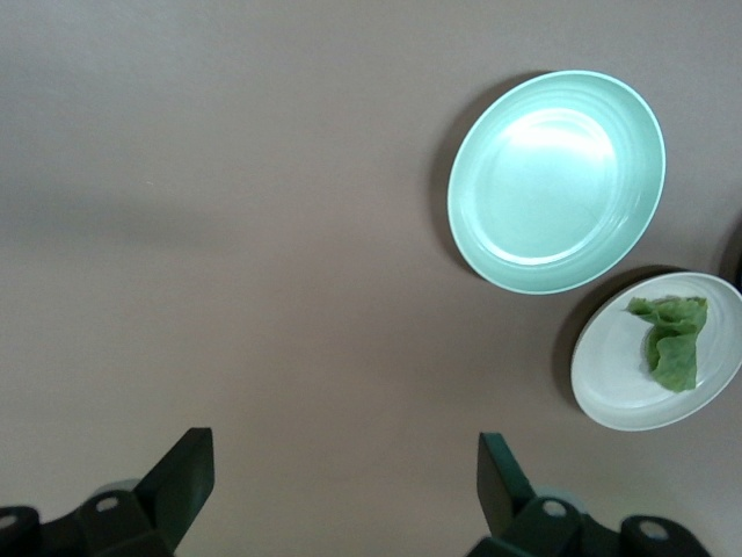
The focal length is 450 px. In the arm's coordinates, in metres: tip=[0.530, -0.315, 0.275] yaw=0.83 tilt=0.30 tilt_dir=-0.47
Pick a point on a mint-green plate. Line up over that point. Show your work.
Mint-green plate: pixel (558, 174)
Going straight down, the gripper lands at: (337, 240)
Gap right in the picture ≈ 0.206 m
Gap up in the picture ≈ 0.055 m
Picture right, in the arm's axes = (cos(yaw), sin(yaw)) = (cos(0.83), sin(0.83)) = (0.675, 0.738)
Picture up, in the arm's axes = (-sin(yaw), cos(yaw)) = (-0.738, 0.675)
Move = gap right * picture right + gap up * picture up = 0.206 * (0.675, 0.738) + 0.055 * (-0.738, 0.675) = (0.098, 0.189) m
New position = tip + move = (0.530, -0.315) + (0.098, 0.189) = (0.628, -0.126) m
Distance to move = sqrt(0.098^2 + 0.189^2) = 0.213 m
Lined up before the move (within 0.02 m)? 0.213 >= 0.02, so no
